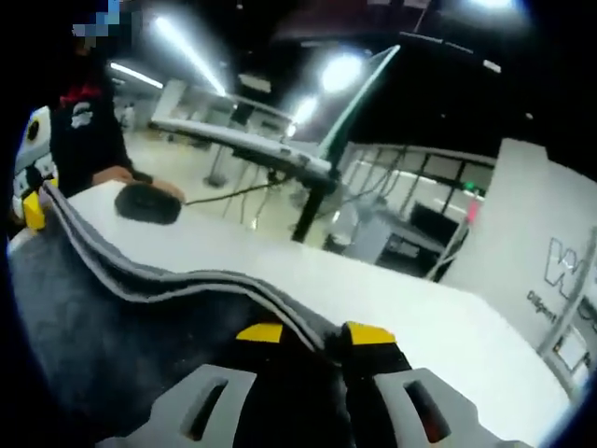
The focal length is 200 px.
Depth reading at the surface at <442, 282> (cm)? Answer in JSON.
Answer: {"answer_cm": 211}
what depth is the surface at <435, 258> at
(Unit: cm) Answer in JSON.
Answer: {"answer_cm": 212}
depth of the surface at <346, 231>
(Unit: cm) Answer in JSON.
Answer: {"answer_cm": 226}
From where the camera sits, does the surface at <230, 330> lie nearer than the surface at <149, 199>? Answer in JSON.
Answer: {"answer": true}
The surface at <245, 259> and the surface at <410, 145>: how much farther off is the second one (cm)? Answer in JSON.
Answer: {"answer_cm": 355}
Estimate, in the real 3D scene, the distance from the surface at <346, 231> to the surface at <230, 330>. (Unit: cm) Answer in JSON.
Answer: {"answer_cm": 220}
